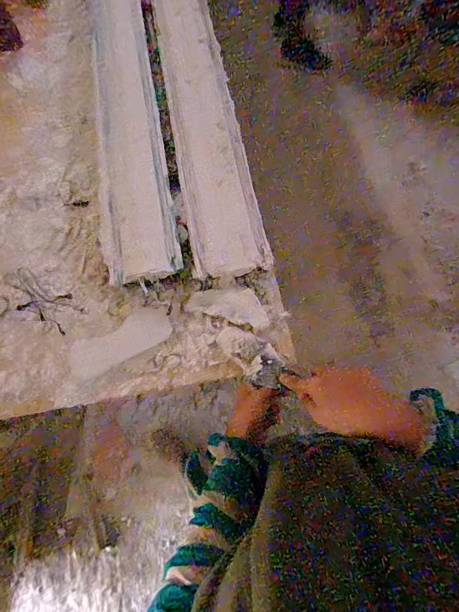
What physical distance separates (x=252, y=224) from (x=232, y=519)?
404 mm

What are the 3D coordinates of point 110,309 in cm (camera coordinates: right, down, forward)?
(-18.3, 0.5, 55.9)

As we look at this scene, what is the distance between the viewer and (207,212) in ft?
1.922

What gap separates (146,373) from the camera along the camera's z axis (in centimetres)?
53.1

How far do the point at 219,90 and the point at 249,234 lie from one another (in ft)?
1.057

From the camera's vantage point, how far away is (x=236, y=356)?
533 millimetres

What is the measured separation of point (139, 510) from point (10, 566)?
39.5 centimetres

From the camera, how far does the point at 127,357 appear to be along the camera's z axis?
53.9cm

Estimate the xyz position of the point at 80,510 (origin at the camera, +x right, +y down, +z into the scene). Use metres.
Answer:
(-0.469, 0.642, 1.142)

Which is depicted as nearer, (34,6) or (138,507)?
(34,6)

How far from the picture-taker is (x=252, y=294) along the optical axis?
0.554 m

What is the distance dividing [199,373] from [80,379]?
175 millimetres

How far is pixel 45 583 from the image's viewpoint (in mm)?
1075

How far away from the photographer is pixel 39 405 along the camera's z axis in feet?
1.687

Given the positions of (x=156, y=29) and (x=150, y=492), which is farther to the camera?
(x=150, y=492)

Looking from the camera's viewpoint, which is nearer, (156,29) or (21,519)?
(156,29)

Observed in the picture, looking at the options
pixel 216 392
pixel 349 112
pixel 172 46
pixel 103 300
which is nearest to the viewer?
pixel 349 112

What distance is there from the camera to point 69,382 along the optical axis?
1.730 feet

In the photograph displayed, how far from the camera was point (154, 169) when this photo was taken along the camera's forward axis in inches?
24.02

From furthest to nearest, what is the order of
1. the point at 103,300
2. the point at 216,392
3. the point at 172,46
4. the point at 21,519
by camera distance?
1. the point at 21,519
2. the point at 172,46
3. the point at 103,300
4. the point at 216,392

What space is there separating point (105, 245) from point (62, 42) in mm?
599

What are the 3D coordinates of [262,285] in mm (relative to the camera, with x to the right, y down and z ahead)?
(51, -32, 559)

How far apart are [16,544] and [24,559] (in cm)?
4.9
